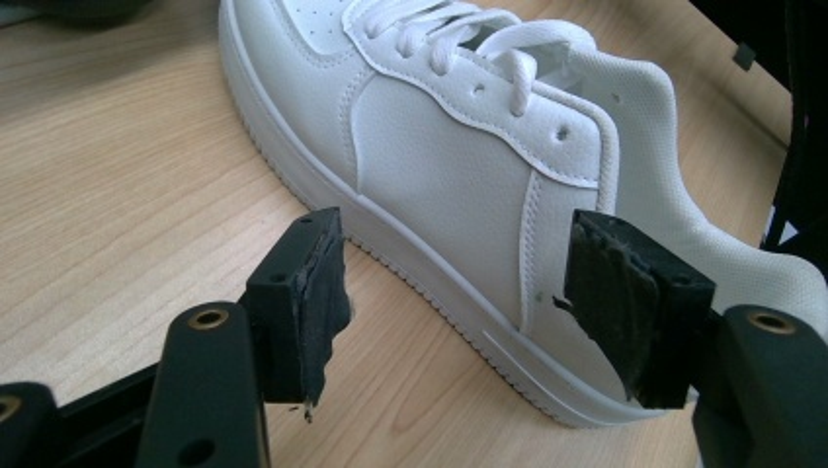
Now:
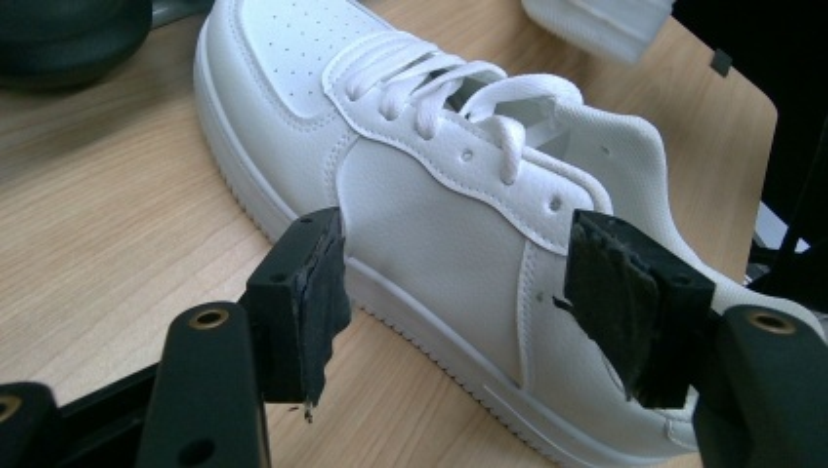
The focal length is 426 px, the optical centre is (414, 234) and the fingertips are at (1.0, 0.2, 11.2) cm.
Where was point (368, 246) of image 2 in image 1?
[378, 183]
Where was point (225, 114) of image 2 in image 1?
[246, 52]
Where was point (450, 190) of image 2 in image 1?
[460, 123]
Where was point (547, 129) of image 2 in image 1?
[560, 77]
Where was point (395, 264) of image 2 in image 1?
[403, 201]
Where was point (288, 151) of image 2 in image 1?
[305, 86]
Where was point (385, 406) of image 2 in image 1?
[386, 346]
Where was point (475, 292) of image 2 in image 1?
[480, 228]
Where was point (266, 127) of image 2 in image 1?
[286, 63]
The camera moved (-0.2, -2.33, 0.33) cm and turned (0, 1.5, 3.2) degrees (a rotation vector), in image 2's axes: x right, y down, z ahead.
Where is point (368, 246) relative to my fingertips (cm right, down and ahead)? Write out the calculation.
Same point in image 1: (378, 183)
Lens distortion: small
Corrected for the turn = (378, 183) rotated by (0, -1.5, -3.2) degrees = (364, 185)
Parallax in y = 185 - 246 = -61 px
Pixels from centre = 185 - 234 = -49 px
Depth = (focal length * move down - pixels from centre * move ahead) / parallax = (426 * (-2.33) - (-49) * 0.33) / (-61) = (-992.58 - (-16.17)) / (-61) = -976.41 / (-61) = 16.0 cm
Right of the camera = (x - centre x) * depth / focal length = (368 - 414) * 16.0 / 426 = -1.7 cm
Down from the camera = (y - centre y) * depth / focal length = (246 - 234) * 16.0 / 426 = 0.5 cm
From the fingertips = (right, down, depth) - fingertips = (-1.7, 0.5, 16.0) - (1.0, 0.2, 11.2) = (-2.7, 0.3, 4.8) cm
Between the fingers? no
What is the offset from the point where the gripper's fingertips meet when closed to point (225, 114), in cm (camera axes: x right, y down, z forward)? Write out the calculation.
Same point in image 1: (246, 52)
Lens distortion: small
Corrected for the turn = (246, 52) rotated by (0, -1.5, -3.2) degrees = (223, 60)
Parallax in y = 60 - 114 = -54 px
Pixels from centre = 60 - 234 = -174 px
Depth = (focal length * move down - pixels from centre * move ahead) / parallax = (426 * (-2.33) - (-174) * 0.33) / (-54) = (-992.58 - (-57.42)) / (-54) = -935.16 / (-54) = 17.3 cm
Right of the camera = (x - centre x) * depth / focal length = (225 - 414) * 17.3 / 426 = -7.7 cm
Down from the camera = (y - centre y) * depth / focal length = (114 - 234) * 17.3 / 426 = -4.9 cm
From the fingertips = (right, down, depth) - fingertips = (-7.7, -4.9, 17.3) - (1.0, 0.2, 11.2) = (-8.7, -5.1, 6.1) cm
Between the fingers? no
